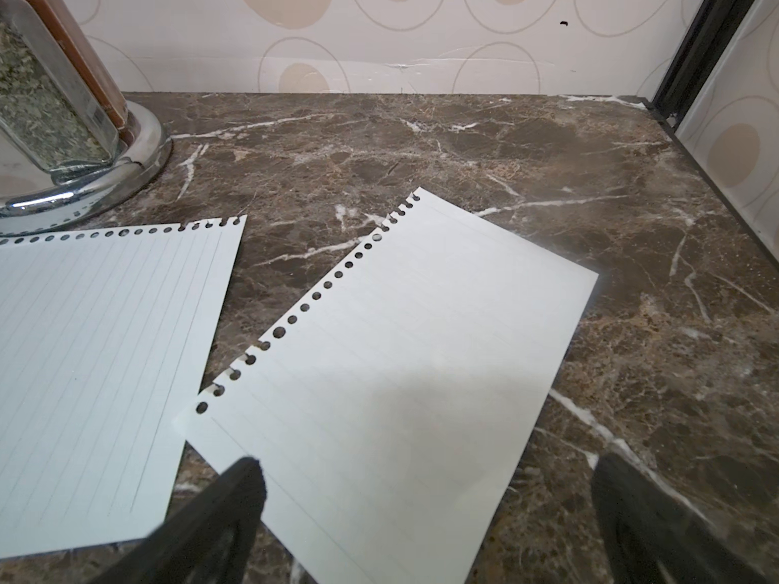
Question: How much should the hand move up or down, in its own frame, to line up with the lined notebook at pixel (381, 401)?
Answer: 40 mm down

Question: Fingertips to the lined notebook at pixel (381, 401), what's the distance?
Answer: 80 mm

